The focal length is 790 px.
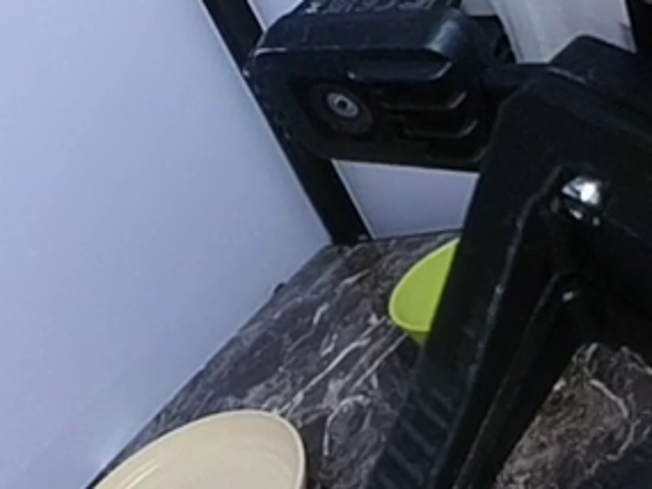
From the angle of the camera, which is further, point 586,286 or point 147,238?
point 147,238

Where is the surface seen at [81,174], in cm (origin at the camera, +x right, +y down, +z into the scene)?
(-21.5, -6.1, 66.5)

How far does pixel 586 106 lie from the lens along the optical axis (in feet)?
0.327

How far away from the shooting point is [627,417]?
0.368 m

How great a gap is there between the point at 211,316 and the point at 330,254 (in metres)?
0.130

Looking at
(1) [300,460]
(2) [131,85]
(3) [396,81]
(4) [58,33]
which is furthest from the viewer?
(2) [131,85]

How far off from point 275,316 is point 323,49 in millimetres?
562

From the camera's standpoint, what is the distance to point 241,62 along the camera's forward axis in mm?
789

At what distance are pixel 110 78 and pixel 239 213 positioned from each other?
0.185 meters

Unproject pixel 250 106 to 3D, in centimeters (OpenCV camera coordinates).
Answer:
(-7.9, -14.2, 80.2)

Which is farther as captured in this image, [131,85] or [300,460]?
[131,85]

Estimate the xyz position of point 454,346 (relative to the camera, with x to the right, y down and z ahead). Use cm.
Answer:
(1.6, 1.3, 10.0)

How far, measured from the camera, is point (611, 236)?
0.094m

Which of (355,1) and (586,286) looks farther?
(355,1)

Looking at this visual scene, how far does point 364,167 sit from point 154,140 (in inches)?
8.74

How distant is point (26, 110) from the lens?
2.076 feet

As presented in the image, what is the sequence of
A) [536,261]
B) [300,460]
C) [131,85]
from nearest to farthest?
[536,261], [300,460], [131,85]

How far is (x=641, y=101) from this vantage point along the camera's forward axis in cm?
9.5

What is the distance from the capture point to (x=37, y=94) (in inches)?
25.25

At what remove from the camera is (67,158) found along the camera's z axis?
2.151ft

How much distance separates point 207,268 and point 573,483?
1.532 feet

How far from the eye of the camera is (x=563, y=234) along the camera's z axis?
0.341ft

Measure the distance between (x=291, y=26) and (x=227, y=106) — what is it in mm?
638
